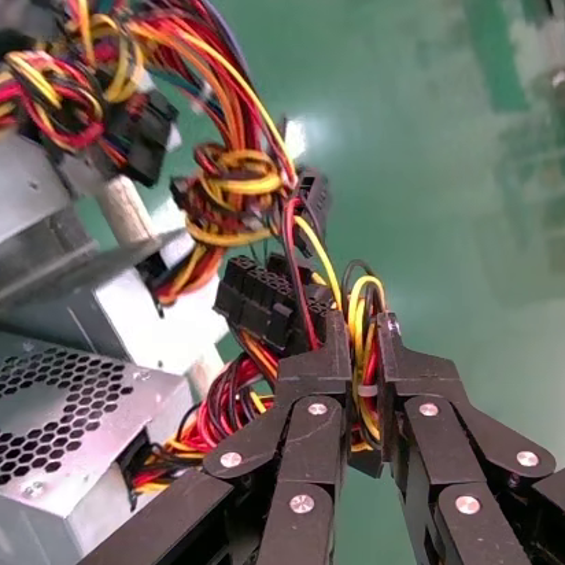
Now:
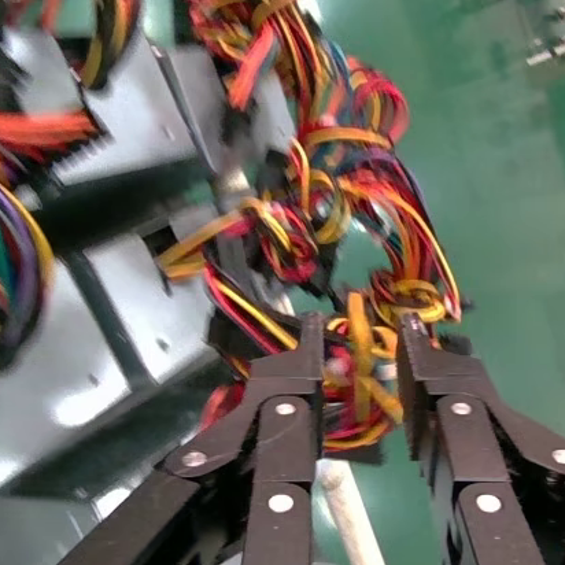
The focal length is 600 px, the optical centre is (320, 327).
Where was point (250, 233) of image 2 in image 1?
[17, 93]
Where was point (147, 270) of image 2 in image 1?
out of view
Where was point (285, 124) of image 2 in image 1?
out of view
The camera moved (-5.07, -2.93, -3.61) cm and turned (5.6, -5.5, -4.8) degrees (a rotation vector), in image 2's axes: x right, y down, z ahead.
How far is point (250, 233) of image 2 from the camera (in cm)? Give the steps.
Same point in image 1: (17, 93)
Lens distortion: small
Corrected for the turn = (17, 93) rotated by (-5.6, 5.5, 4.8) degrees = (111, 146)
Shift in x = 111 − 250 = -139 px
Pixels from centre = 111 − 320 = -209 px
Depth = (focal length × move right − pixels from centre × move ahead) / shift = (600 × (-5.07) − (-209) × (-3.61)) / (-139) = (-3042 − 754.49) / (-139) = -3796.49 / (-139) = 27.3 cm
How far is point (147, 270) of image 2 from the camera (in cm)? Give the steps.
Same point in image 1: out of view, so can't triangulate
Depth ≈ 26.7 cm
